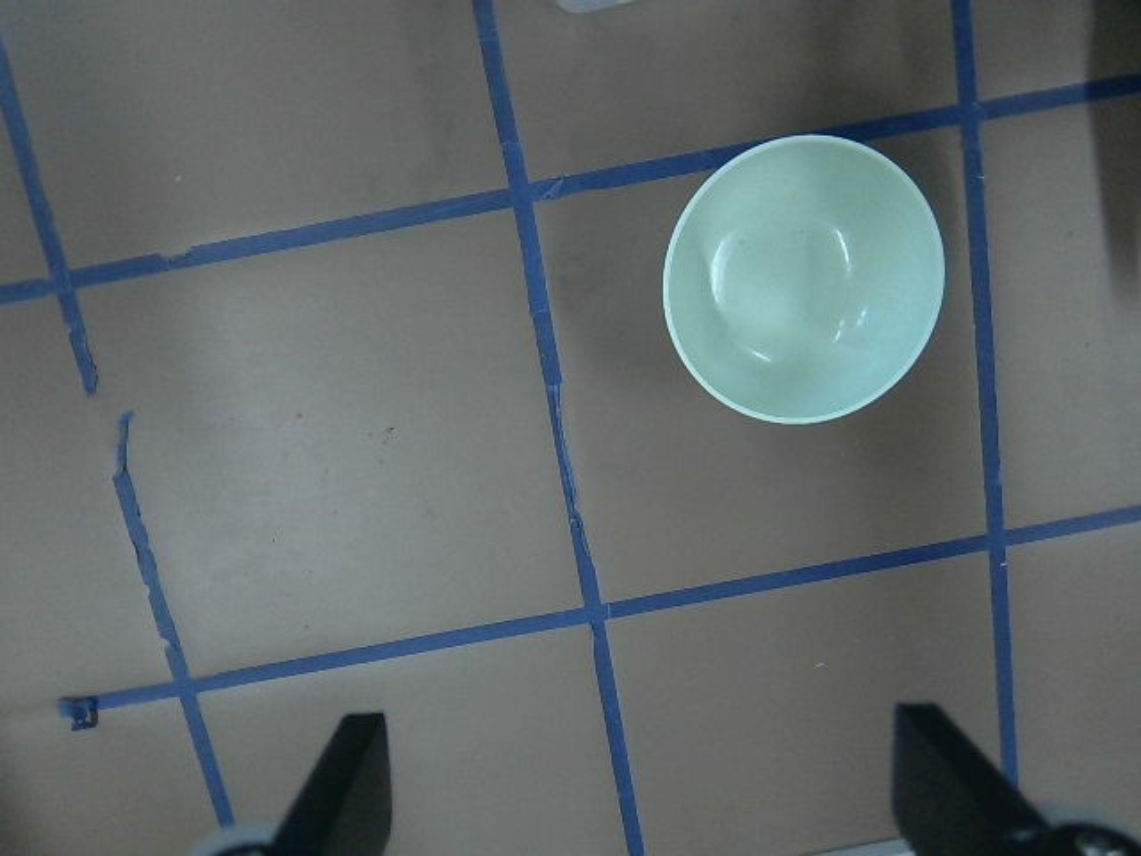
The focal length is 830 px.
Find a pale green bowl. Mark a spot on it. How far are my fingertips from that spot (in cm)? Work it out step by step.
Where the fingertips would meet: pixel (635, 726), depth ≈ 16.0 cm
Pale green bowl: pixel (804, 279), depth ≈ 44.6 cm
Forward = object depth − fingertip depth = 44.6 − 16.0 = 28.6 cm
Right of the fingertips ≈ 11.2 cm
Down from the fingertips ≈ -13.8 cm
Total distance = √(forward² + right² + down²) = √(28.6² + 11.2² + (-13.8)²) = 33.7 cm
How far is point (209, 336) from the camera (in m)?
0.446
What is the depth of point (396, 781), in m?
0.511
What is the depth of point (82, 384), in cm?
44.9
